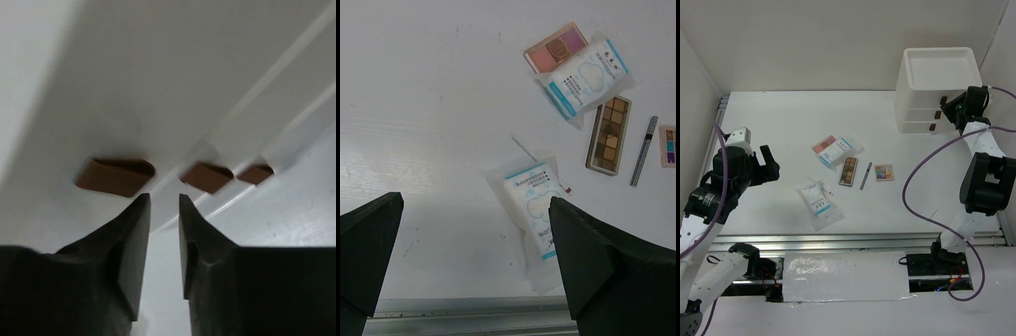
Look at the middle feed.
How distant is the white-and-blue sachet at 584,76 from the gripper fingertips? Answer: around 32.6 centimetres
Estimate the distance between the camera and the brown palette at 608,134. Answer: around 43.4 centimetres
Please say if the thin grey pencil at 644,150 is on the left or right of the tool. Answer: right
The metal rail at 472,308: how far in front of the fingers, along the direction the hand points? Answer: around 0.9 centimetres
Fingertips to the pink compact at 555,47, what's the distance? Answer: around 36.5 centimetres
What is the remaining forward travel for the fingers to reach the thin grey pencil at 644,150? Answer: around 23.0 centimetres
